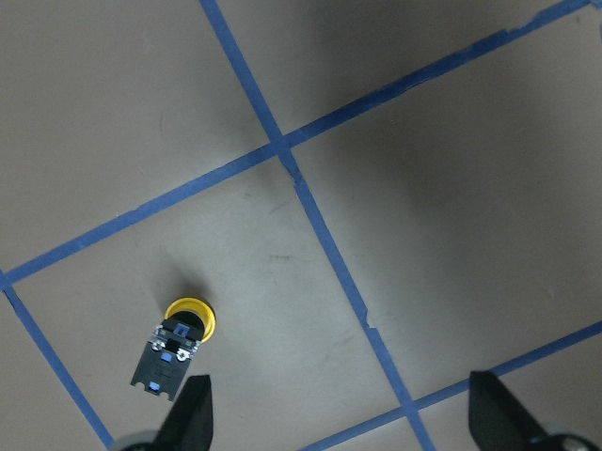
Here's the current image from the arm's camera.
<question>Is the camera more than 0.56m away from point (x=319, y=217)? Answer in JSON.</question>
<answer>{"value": false}</answer>
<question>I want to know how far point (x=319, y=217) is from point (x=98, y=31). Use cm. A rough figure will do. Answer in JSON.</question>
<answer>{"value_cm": 20}</answer>
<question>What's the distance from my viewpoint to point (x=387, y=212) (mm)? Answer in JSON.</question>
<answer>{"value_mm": 319}</answer>
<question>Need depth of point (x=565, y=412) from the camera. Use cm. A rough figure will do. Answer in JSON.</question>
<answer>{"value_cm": 35}</answer>
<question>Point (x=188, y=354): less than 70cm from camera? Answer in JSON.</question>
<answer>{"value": true}</answer>
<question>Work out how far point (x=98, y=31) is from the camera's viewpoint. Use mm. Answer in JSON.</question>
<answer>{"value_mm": 294}</answer>
